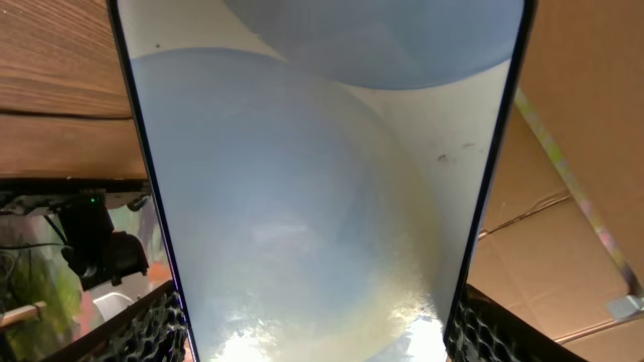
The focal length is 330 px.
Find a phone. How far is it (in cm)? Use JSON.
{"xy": [320, 106], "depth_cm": 6.6}
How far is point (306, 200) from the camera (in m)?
0.075
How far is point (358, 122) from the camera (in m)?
0.066
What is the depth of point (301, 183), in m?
0.073
